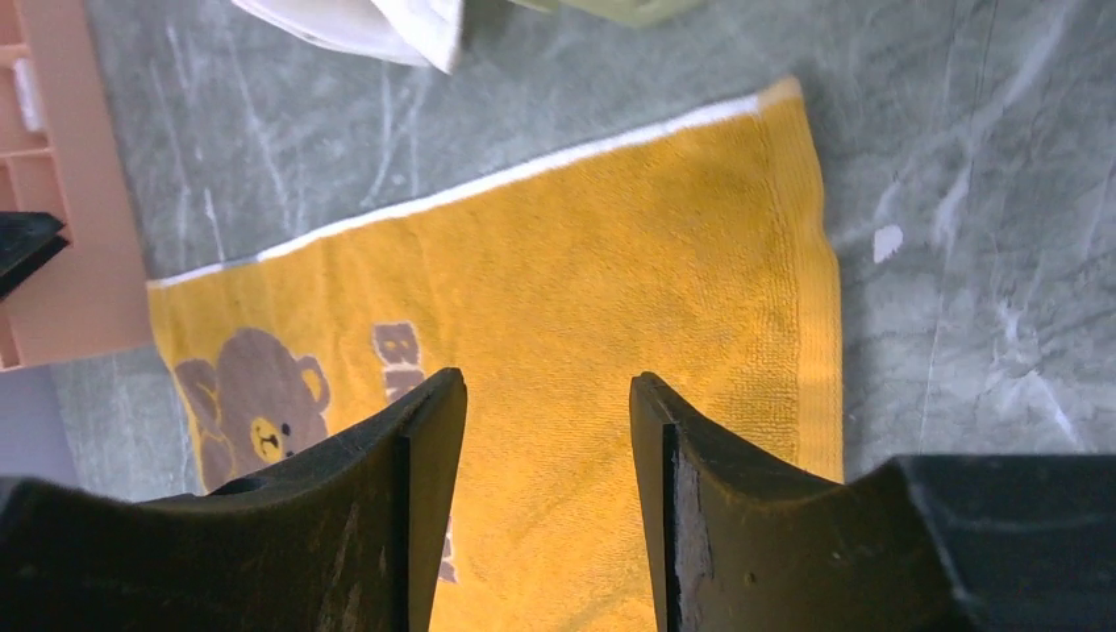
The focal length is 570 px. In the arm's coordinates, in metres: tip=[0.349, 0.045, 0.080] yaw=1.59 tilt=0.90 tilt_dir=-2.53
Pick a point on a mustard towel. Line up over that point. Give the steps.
Mustard towel: pixel (629, 257)
Where the gripper would land: (669, 338)
Offset right in the picture ≈ -0.016 m
Offset up in the picture ≈ 0.029 m
Picture right, in the arm's axes = (cos(yaw), sin(yaw)) = (cos(1.59), sin(1.59)) = (-0.019, 1.000)
Picture up, in the arm's axes = (-sin(yaw), cos(yaw)) = (-1.000, -0.019)
Move = offset right * picture right + offset up * picture up = -0.016 * (-0.019, 1.000) + 0.029 * (-1.000, -0.019) = (-0.029, -0.017) m
New position = tip + move = (0.349, 0.045) + (-0.029, -0.017) = (0.320, 0.028) m
Length of the move = sqrt((-0.029)^2 + (-0.017)^2) = 0.034 m
Lined up to begin with (within 0.02 m)? 0.034 >= 0.02, so no
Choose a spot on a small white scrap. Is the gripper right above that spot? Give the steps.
Small white scrap: pixel (888, 236)
Where the gripper would land: (669, 338)
Offset right in the picture ≈ 0.068 m
Offset up in the picture ≈ 0.039 m
Picture right, in the arm's axes = (cos(yaw), sin(yaw)) = (cos(1.59), sin(1.59)) = (-0.019, 1.000)
Picture up, in the arm's axes = (-sin(yaw), cos(yaw)) = (-1.000, -0.019)
Move = offset right * picture right + offset up * picture up = 0.068 * (-0.019, 1.000) + 0.039 * (-1.000, -0.019) = (-0.040, 0.067) m
New position = tip + move = (0.349, 0.045) + (-0.040, 0.067) = (0.309, 0.112) m
Length of the move = sqrt((-0.040)^2 + 0.067^2) = 0.078 m
Lined up (within 0.02 m)? 0.078 >= 0.02, so no
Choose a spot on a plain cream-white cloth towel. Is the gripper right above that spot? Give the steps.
Plain cream-white cloth towel: pixel (404, 32)
Where the gripper would land: (669, 338)
Offset right in the picture ≈ -0.105 m
Offset up in the picture ≈ 0.117 m
Picture right, in the arm's axes = (cos(yaw), sin(yaw)) = (cos(1.59), sin(1.59)) = (-0.019, 1.000)
Picture up, in the arm's axes = (-sin(yaw), cos(yaw)) = (-1.000, -0.019)
Move = offset right * picture right + offset up * picture up = -0.105 * (-0.019, 1.000) + 0.117 * (-1.000, -0.019) = (-0.115, -0.107) m
New position = tip + move = (0.349, 0.045) + (-0.115, -0.107) = (0.234, -0.062) m
Length of the move = sqrt((-0.115)^2 + (-0.107)^2) = 0.157 m
Lined up (within 0.02 m)? 0.157 >= 0.02, so no
